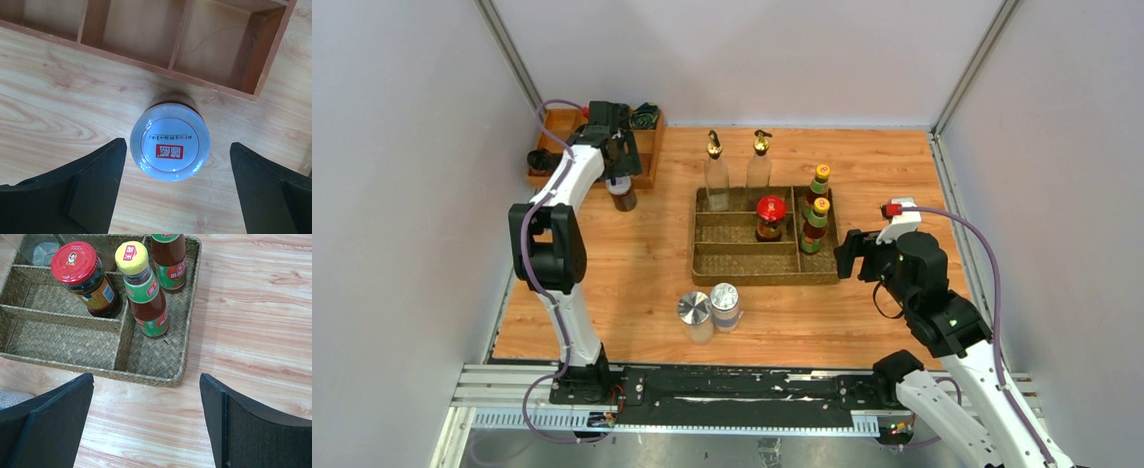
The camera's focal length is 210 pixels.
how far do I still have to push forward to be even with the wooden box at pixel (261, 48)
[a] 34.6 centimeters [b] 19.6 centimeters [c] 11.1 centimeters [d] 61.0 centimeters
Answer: [c] 11.1 centimeters
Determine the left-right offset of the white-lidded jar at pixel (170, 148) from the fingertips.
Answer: 0.5 centimeters left
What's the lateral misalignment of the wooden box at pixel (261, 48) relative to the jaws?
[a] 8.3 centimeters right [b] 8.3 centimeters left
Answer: [a] 8.3 centimeters right
